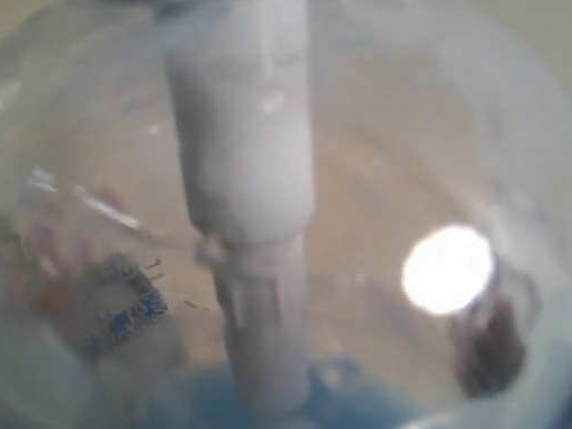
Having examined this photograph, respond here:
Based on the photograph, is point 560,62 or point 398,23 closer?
point 560,62

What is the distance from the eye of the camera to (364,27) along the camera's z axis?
1.425 feet

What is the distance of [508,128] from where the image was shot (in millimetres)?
417

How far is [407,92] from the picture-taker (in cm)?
41.3

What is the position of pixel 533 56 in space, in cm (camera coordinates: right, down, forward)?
(18.2, -11.7, 41.3)

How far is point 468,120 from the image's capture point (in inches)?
16.24

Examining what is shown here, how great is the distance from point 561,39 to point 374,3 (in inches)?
5.46

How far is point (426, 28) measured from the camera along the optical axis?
0.43 metres

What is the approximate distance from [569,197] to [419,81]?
0.453ft

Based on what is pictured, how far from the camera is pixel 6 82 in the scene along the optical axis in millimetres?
387

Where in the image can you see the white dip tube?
(244, 204)

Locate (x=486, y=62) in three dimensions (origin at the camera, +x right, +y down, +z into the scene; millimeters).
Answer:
(152, -116, 423)

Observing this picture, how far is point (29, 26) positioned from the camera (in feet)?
1.51

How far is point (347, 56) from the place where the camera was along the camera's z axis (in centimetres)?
42.2

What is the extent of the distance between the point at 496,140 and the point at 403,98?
0.07 m

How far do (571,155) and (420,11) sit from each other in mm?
158
